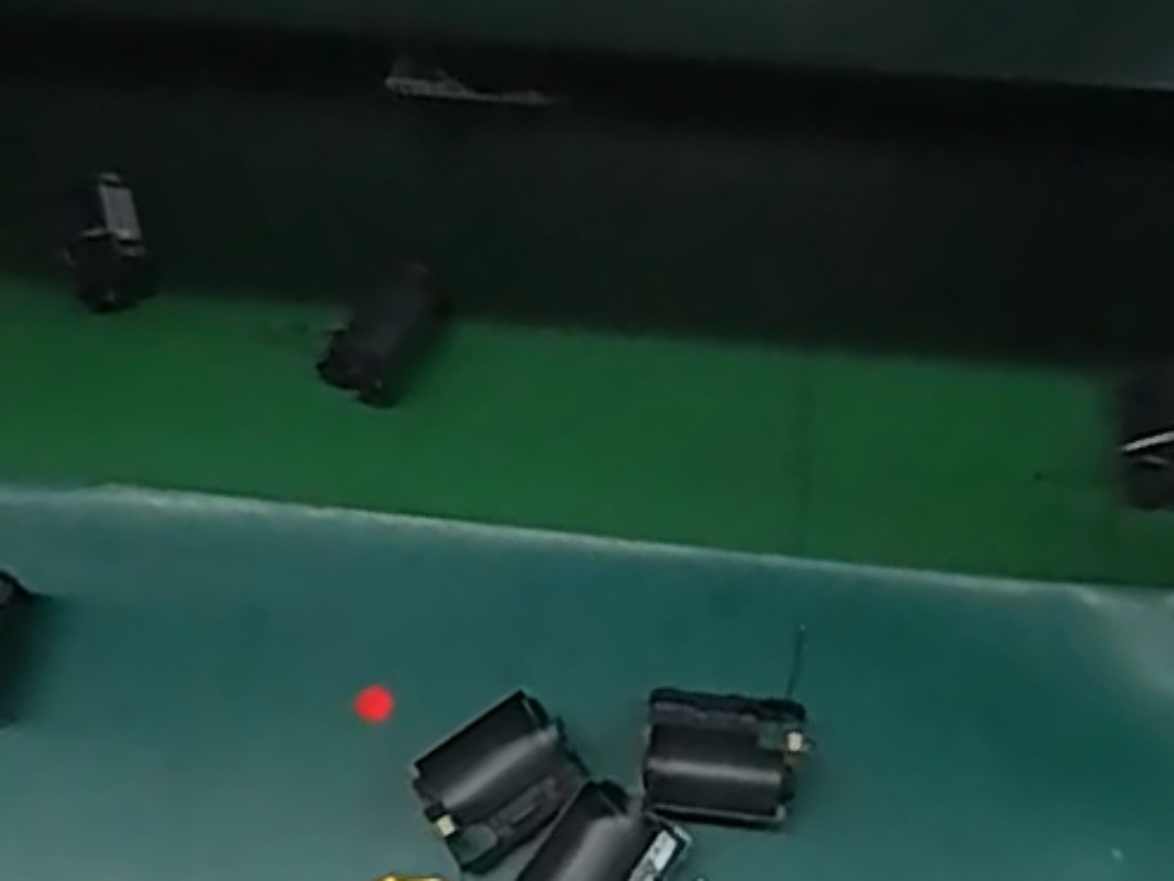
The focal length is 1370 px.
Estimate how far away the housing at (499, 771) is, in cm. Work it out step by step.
Opposite edges: (430, 823), (565, 729)
Physical size: about 7.4 cm
Apparent size = sqrt((565 - 430)^2 + (823 - 729)^2) = 165 px
Depth = focal length * physical size / apparent size = 1370 * 7.4 / 165 = 61.4 cm
